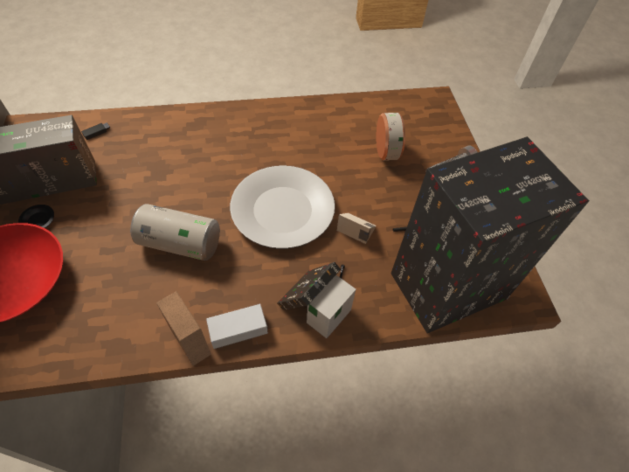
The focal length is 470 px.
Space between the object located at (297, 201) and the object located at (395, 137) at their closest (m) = 0.12
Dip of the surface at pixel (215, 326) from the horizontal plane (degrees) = 0
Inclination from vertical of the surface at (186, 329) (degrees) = 89
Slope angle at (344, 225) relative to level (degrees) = 90
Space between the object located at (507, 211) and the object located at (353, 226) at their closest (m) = 0.07
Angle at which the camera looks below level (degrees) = 56
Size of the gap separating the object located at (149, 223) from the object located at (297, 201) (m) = 0.03
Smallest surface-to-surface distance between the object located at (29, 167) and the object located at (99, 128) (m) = 0.06
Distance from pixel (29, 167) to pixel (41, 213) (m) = 0.08
